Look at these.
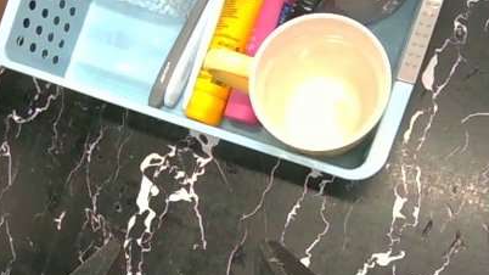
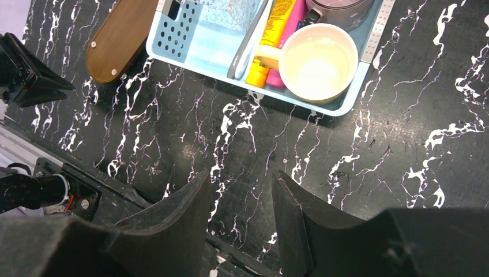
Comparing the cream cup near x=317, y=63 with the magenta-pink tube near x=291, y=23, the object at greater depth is the magenta-pink tube.
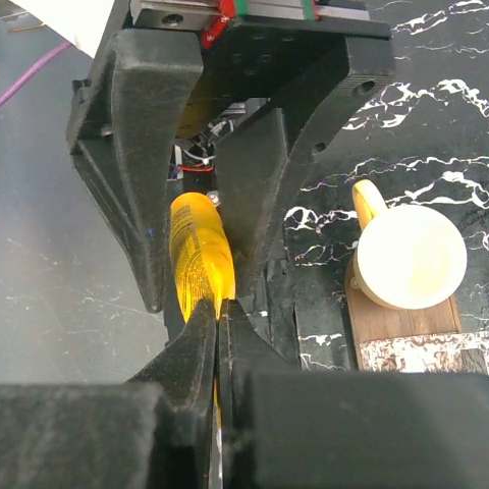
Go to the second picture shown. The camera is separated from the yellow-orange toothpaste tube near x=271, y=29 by 36 centimetres.
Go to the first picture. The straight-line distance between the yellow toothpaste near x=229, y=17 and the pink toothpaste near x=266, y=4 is 3 centimetres.
